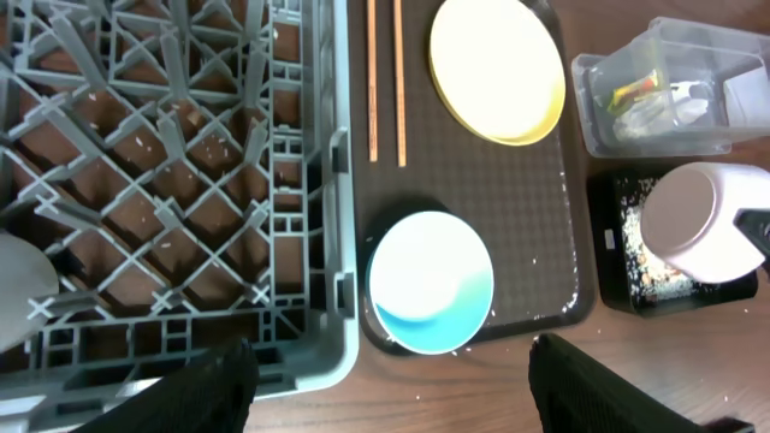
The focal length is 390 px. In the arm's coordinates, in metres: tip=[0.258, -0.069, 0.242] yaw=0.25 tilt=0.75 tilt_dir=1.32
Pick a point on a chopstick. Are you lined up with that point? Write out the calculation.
Chopstick: pixel (373, 107)
Where the gripper would land if it went straight down: (263, 308)
Error right in the picture: about 0.090 m
Error up in the picture: about 0.188 m
Picture right, in the arm's axes = (cos(yaw), sin(yaw)) = (cos(0.25), sin(0.25)) = (0.969, 0.247)
Picture up, in the arm's axes = (-sin(yaw), cos(yaw)) = (-0.247, 0.969)
Move = error right * picture right + error up * picture up = 0.090 * (0.969, 0.247) + 0.188 * (-0.247, 0.969) = (0.041, 0.204) m
Target = tip + move = (0.258, -0.069) + (0.041, 0.204) = (0.299, 0.135) m
Distance to move = sqrt(0.041^2 + 0.204^2) = 0.208 m
Lined up (within 0.02 m)? 0.208 >= 0.02, so no
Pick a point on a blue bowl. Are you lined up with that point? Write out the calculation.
Blue bowl: pixel (428, 276)
Where the gripper would land if it went straight down: (263, 308)
Error right in the picture: about 0.152 m
Error up in the picture: about 0.029 m
Picture right, in the arm's axes = (cos(yaw), sin(yaw)) = (cos(0.25), sin(0.25)) = (0.969, 0.247)
Picture up, in the arm's axes = (-sin(yaw), cos(yaw)) = (-0.247, 0.969)
Move = error right * picture right + error up * picture up = 0.152 * (0.969, 0.247) + 0.029 * (-0.247, 0.969) = (0.140, 0.066) m
Target = tip + move = (0.258, -0.069) + (0.140, 0.066) = (0.398, -0.003) m
Distance to move = sqrt(0.140^2 + 0.066^2) = 0.155 m
Lined up (within 0.02 m)? 0.155 >= 0.02, so no
